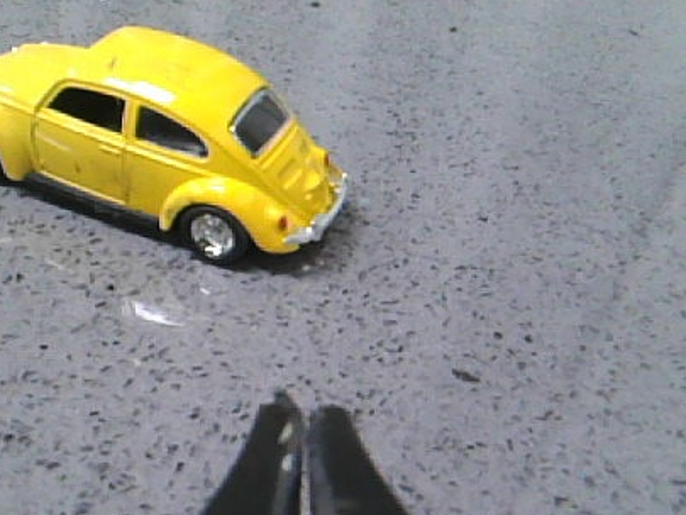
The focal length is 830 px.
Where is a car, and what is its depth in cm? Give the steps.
Pixel: (144, 122)
Edge pixels: (119, 207), (180, 36)
Size in the image = sqrt((180 - 119)^2 + (207 - 36)^2) = 182 px
Real size ≈ 4.7 cm
Depth = focal length * real size / size in the image = 830 * 4.7 / 182 = 21.4 cm
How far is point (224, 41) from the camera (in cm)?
31.3
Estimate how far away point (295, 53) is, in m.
0.315
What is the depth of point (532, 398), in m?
0.189
